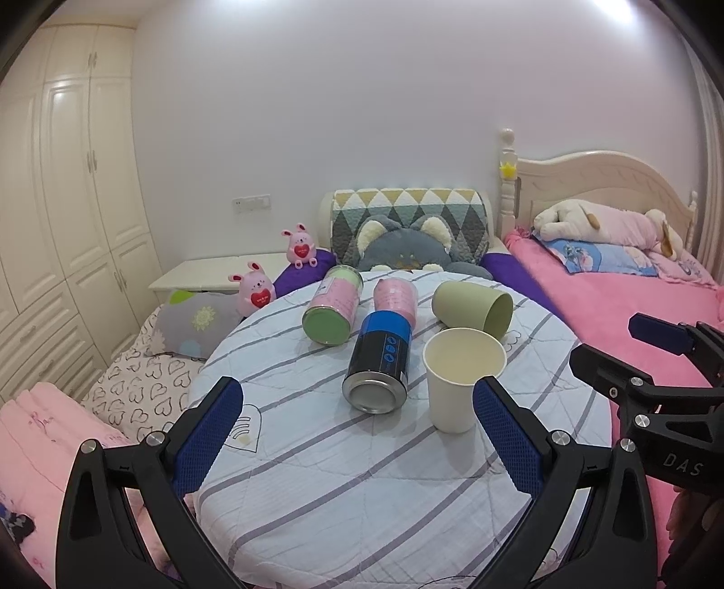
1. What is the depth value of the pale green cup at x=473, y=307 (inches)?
12.9 in
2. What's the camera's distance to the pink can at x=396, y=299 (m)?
0.374 m
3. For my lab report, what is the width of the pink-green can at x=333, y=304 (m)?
0.064 m
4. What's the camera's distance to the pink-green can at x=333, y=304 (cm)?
36.0 cm
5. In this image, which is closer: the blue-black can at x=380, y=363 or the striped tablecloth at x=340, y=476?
The striped tablecloth
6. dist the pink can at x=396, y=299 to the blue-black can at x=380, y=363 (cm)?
13.4 cm
